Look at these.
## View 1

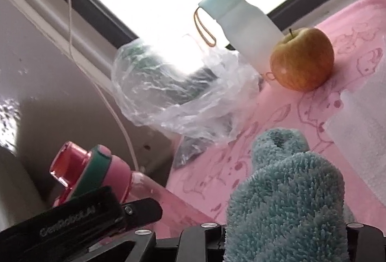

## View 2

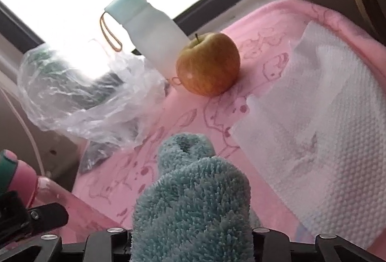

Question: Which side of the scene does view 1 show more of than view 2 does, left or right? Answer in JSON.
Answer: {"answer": "left"}

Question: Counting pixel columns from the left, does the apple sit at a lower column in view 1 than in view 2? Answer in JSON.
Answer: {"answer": "no"}

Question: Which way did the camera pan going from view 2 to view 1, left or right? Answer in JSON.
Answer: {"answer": "left"}

